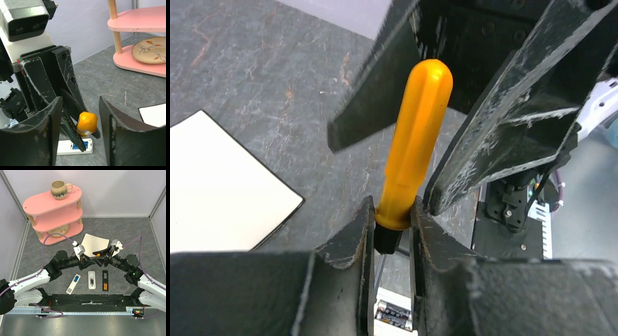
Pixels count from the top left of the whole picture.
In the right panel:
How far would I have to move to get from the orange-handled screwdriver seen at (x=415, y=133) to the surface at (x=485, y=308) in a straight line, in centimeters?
8.3
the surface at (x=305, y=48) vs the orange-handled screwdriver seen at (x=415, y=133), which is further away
surface at (x=305, y=48)
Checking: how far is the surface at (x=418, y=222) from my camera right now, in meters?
0.106
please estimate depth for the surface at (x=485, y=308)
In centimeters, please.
3.1
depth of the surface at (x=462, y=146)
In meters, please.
0.088
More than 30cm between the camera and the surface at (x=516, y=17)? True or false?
false
